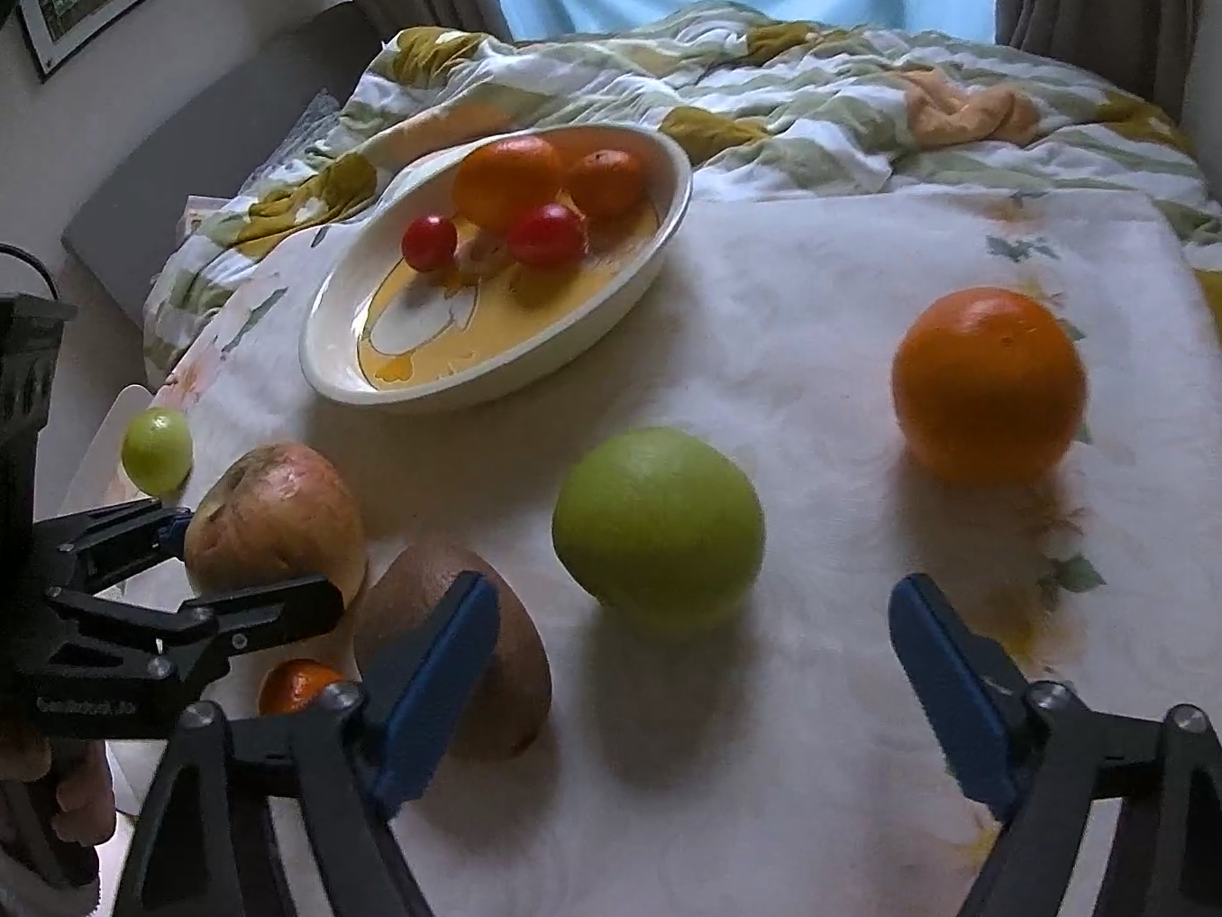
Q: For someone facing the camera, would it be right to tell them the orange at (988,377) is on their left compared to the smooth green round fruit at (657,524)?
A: yes
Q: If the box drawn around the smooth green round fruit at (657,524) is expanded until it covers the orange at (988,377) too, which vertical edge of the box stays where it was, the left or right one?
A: left
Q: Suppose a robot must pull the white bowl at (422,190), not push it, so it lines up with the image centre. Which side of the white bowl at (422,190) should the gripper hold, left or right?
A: right
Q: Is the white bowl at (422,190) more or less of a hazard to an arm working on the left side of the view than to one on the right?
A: more
